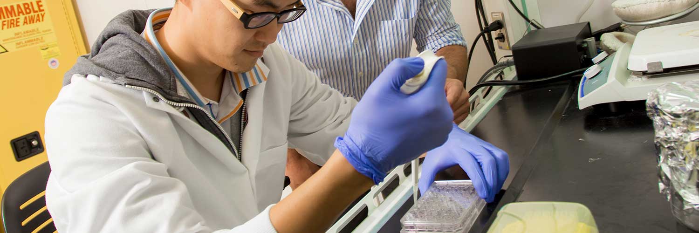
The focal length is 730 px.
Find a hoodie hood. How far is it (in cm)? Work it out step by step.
Location: (137, 65)
Edges: (99, 36), (233, 150)
Apparent size = sqrt((233 - 99)**2 + (150 - 36)**2) = 176 px
Real size ~ 26.4 cm
Distance = focal length * real size / apparent size = 730 * 26.4 / 176 = 109.5 cm
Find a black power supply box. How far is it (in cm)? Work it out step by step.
Location: (551, 51)
Edges: (514, 64), (591, 36)
Apparent size = sqrt((591 - 514)**2 + (64 - 36)**2) = 82 px
Real size ~ 17.0 cm
Distance = focal length * real size / apparent size = 730 * 17.0 / 82 = 151.3 cm
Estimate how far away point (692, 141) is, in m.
0.867
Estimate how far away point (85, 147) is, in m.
0.976
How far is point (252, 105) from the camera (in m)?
1.258
